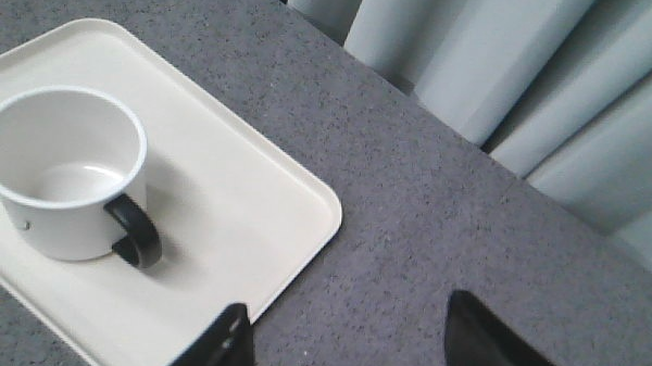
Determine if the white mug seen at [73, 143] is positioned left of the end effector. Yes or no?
yes
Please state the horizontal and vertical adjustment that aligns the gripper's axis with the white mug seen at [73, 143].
To center the white mug seen at [73, 143] on the tool axis, the gripper moves 19.9 centimetres left and 3.2 centimetres down.
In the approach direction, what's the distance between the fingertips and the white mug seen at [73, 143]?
The fingertips would draw level with the white mug seen at [73, 143] after a forward move of 27.4 centimetres.
